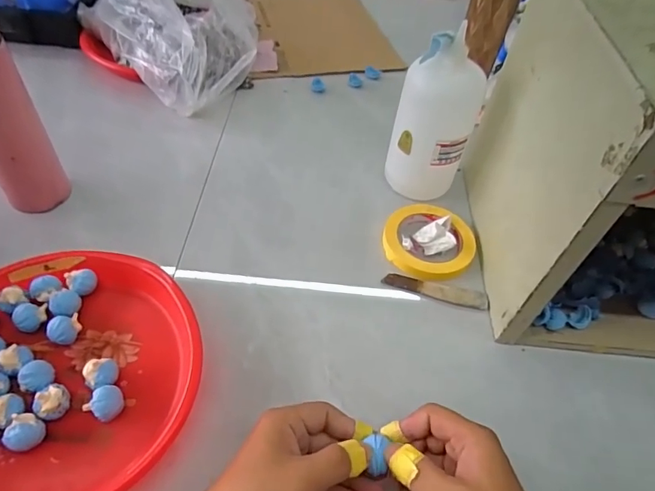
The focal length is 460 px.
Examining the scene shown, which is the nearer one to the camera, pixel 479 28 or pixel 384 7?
pixel 479 28

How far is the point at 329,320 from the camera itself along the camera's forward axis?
0.489 m

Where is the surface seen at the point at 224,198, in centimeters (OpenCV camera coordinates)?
(-13.2, -6.0, 59.3)

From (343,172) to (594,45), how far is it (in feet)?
1.127

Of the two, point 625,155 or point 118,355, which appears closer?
point 625,155

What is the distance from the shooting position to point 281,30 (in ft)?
2.884

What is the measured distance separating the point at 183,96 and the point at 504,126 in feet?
1.435

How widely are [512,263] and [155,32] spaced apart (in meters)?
0.577

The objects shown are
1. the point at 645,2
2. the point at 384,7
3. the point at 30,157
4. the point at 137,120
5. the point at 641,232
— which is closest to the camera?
the point at 645,2

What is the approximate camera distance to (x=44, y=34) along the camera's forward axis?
759 mm

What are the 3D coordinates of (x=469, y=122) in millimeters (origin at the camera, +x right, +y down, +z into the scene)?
(165, -144, 542)

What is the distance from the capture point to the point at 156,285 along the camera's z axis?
18.37 inches

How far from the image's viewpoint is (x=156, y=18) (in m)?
0.679

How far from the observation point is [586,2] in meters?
0.381

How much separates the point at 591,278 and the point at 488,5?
429mm

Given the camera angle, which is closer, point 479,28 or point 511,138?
point 511,138

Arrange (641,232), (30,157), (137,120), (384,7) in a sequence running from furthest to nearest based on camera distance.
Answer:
(384,7) > (137,120) > (641,232) > (30,157)

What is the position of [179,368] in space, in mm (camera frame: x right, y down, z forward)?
(-139, 116, 438)

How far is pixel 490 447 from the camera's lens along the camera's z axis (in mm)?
334

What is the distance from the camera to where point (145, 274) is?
47.0 cm

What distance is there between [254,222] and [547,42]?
368 mm

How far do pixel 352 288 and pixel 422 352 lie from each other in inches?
4.00

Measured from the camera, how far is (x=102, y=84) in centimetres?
72.6
